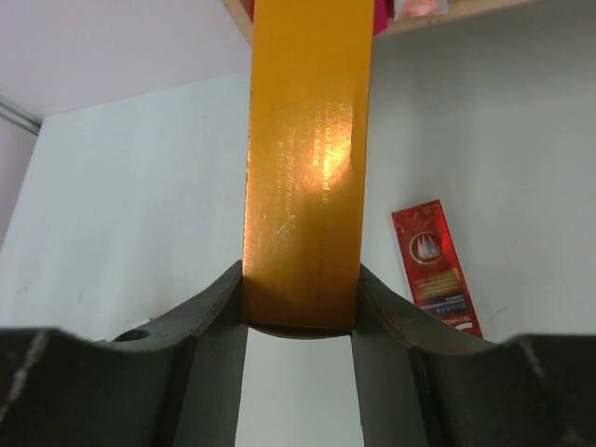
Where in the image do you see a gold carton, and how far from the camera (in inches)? (307, 168), 4.7 inches
